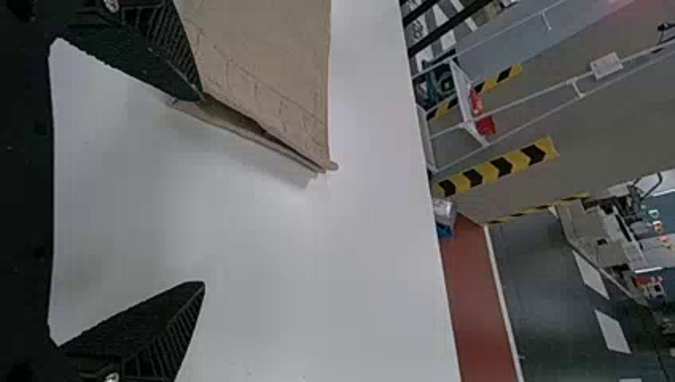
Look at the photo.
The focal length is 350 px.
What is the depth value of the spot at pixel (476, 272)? The camera is 251.5cm from the spot at pixel (476, 272).
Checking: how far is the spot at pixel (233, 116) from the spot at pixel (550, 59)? It's about 245.8cm.
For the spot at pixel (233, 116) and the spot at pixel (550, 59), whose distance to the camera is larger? the spot at pixel (550, 59)
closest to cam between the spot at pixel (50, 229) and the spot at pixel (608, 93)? The spot at pixel (50, 229).
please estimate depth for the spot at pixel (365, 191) Somewhere near 38.6cm.
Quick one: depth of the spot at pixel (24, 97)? Its depth is about 9.2cm.
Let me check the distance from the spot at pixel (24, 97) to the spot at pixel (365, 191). Just about 31.5cm.
